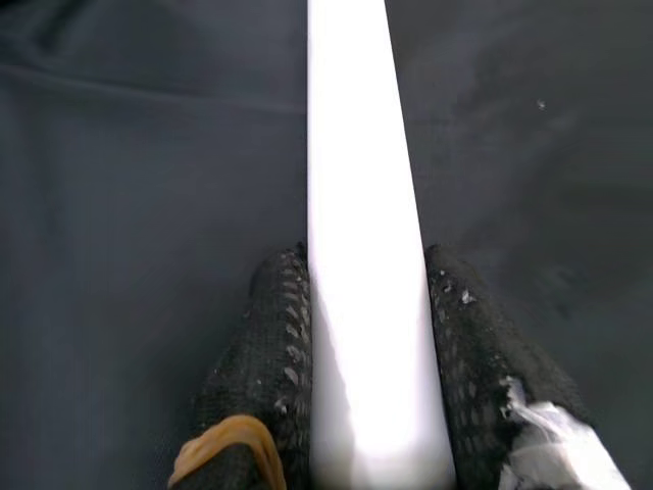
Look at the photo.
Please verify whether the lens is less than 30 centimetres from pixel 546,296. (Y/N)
Y
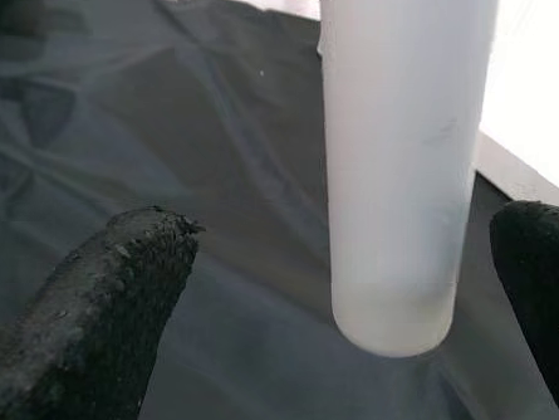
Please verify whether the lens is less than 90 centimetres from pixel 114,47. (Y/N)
Y
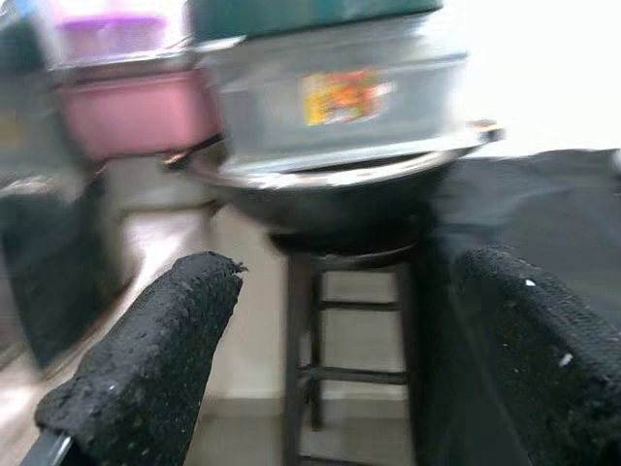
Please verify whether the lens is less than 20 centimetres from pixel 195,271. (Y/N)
Y
